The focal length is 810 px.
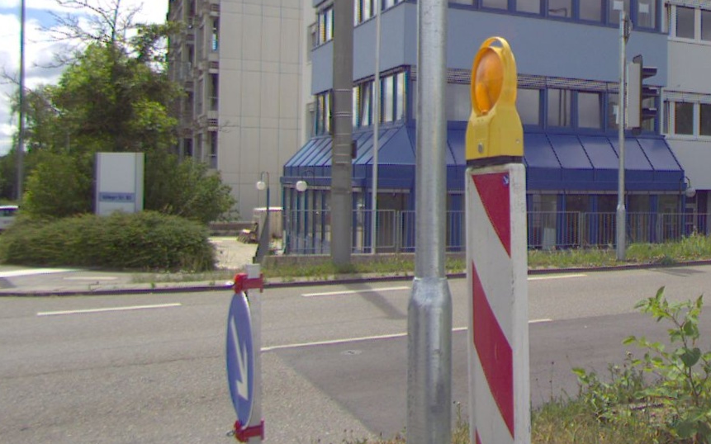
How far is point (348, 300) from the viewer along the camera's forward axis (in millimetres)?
9669

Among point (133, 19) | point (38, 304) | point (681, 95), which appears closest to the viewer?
point (38, 304)

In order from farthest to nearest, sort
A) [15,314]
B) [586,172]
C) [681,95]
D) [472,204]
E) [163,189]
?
[681,95] > [586,172] > [163,189] > [15,314] > [472,204]

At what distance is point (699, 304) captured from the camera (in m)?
8.63

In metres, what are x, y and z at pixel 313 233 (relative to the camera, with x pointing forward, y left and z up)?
(30.56, 1.40, -0.39)

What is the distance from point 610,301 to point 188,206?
12623mm

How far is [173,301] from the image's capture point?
33.3 ft

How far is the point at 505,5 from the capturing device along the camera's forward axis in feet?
85.9

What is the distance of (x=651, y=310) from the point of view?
325 inches

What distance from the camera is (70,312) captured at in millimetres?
9796

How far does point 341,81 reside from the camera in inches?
534

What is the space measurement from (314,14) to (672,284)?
1085 inches

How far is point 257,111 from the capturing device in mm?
54719

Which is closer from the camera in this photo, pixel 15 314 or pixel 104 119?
pixel 15 314

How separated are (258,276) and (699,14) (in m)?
27.3

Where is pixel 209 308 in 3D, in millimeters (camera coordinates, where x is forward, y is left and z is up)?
(9662, 1558, -909)

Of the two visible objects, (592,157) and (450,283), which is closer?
(450,283)

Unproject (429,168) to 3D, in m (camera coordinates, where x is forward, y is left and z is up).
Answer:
(2.84, -0.26, 0.18)

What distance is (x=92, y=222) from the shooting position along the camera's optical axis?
16.9m

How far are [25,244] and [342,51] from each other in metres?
8.22

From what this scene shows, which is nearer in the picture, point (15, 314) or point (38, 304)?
point (15, 314)

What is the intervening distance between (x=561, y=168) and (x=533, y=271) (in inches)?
561

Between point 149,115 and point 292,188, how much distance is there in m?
12.4
